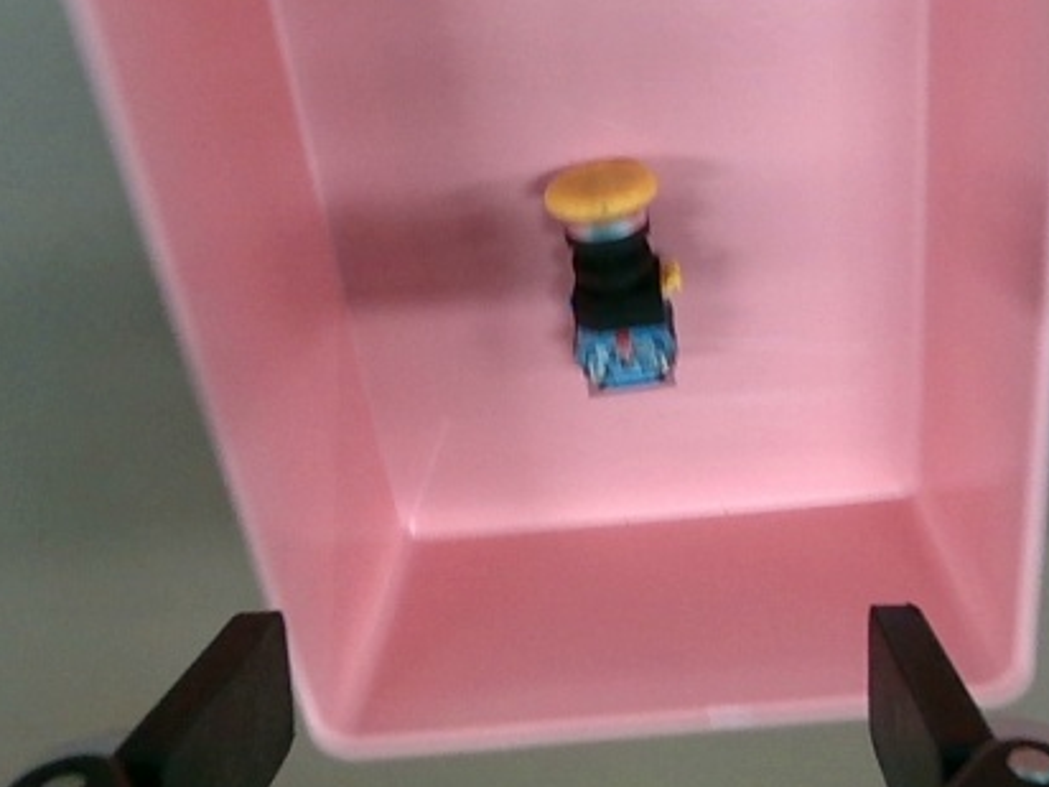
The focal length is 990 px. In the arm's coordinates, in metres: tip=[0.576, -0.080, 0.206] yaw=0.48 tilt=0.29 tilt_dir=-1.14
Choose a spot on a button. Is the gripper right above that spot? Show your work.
Button: at (617, 273)
Going straight down, the gripper lands at: (613, 232)
Offset right in the picture ~ 0.001 m
Offset up in the picture ~ -0.015 m
Picture right, in the arm's axes = (cos(yaw), sin(yaw)) = (cos(0.48), sin(0.48)) = (0.887, 0.462)
Picture up, in the arm's axes = (-sin(yaw), cos(yaw)) = (-0.462, 0.887)
Move = offset right * picture right + offset up * picture up = 0.001 * (0.887, 0.462) + (-0.015) * (-0.462, 0.887) = (0.008, -0.013) m
Goal = tip + move = (0.576, -0.080) + (0.008, -0.013) = (0.584, -0.093) m
Distance to move = sqrt(0.008**2 + (-0.013)**2) = 0.015 m
Lined up (within 0.02 m)? 0.015 < 0.02, so yes
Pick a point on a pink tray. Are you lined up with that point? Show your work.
Pink tray: at (1024, 161)
Going straight down, the gripper lands at: (613, 232)
Offset right in the picture ~ 0.113 m
Offset up in the picture ~ 0.040 m
Picture right, in the arm's axes = (cos(yaw), sin(yaw)) = (cos(0.48), sin(0.48)) = (0.887, 0.462)
Picture up, in the arm's axes = (-sin(yaw), cos(yaw)) = (-0.462, 0.887)
Move = offset right * picture right + offset up * picture up = 0.113 * (0.887, 0.462) + 0.040 * (-0.462, 0.887) = (0.082, 0.088) m
Goal = tip + move = (0.576, -0.080) + (0.082, 0.088) = (0.658, 0.008) m
Distance to move = sqrt(0.082**2 + 0.088**2) = 0.120 m
Lined up (within 0.02 m)? 0.120 >= 0.02, so no
